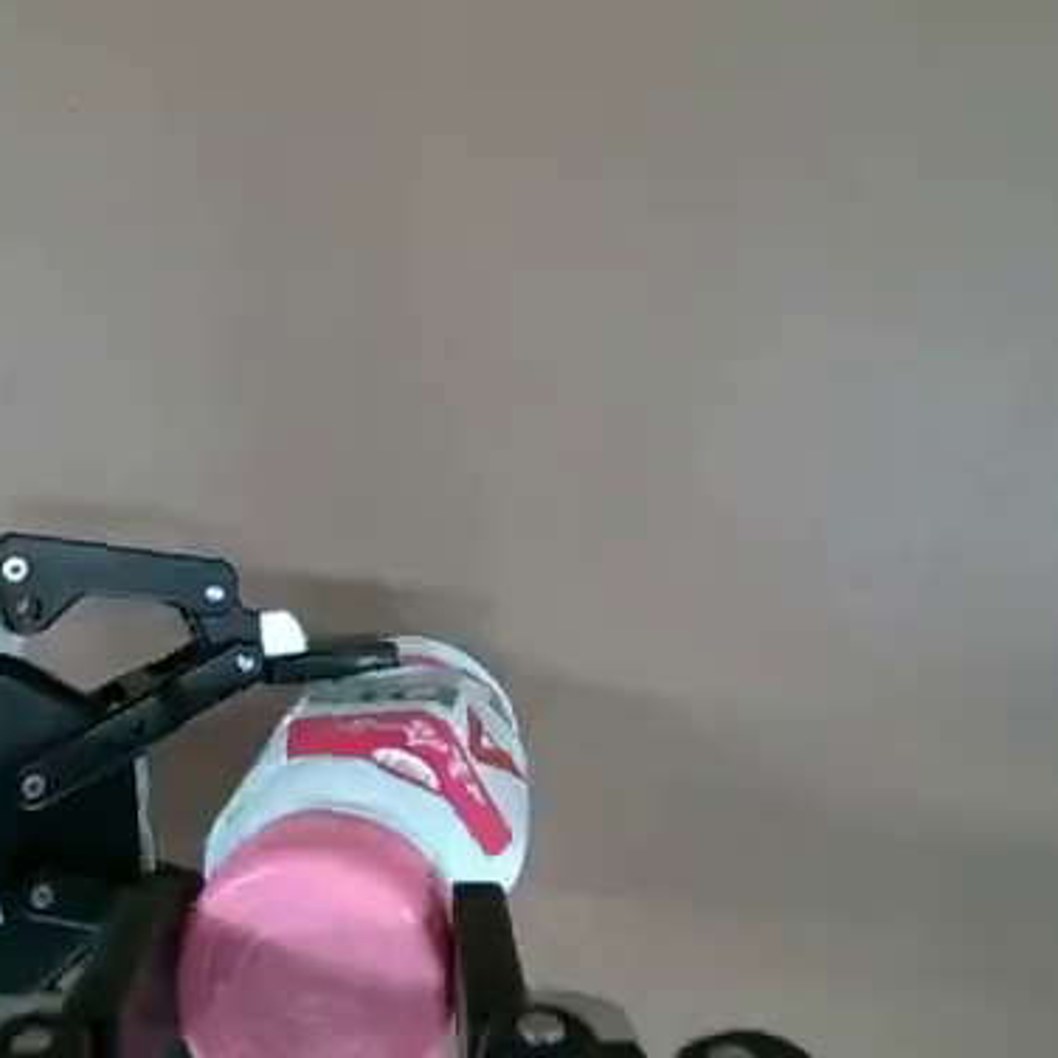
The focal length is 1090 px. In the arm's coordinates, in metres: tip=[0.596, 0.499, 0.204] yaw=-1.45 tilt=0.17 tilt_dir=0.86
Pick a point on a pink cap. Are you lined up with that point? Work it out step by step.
Pink cap: at (313, 972)
Going straight down, the gripper lands at: (321, 926)
Gap right in the image ≈ 0.003 m
Gap up in the image ≈ 0.001 m
Image right, in the arm's axes = (cos(yaw), sin(yaw)) = (cos(-1.45), sin(-1.45)) = (0.121, -0.993)
Image up, in the arm's axes = (-sin(yaw), cos(yaw)) = (0.993, 0.121)
Move = gap right · image right + gap up · image up = 0.003 · (0.121, -0.993) + 0.001 · (0.993, 0.121) = (0.001, -0.003) m
New position = tip + move = (0.596, 0.499) + (0.001, -0.003) = (0.597, 0.496) m
Distance to move = √(0.001² + (-0.003)²) = 0.003 m
Lined up (within 0.02 m)? 0.003 < 0.02, so yes
